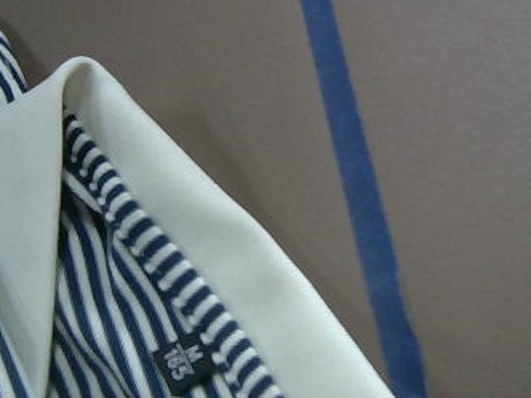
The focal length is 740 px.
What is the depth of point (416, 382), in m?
0.192
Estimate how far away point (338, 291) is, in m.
0.205
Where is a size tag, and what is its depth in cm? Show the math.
Pixel: (184, 365)
Opposite edges: (164, 376), (206, 349)
Size in the image = √((206 − 164)² + (376 − 349)²) = 50 px
Physical size ≈ 1.3 cm
Depth = focal length × physical size ÷ size in the image = 740 × 1.3 ÷ 50 = 19.2 cm
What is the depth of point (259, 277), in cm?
18.9
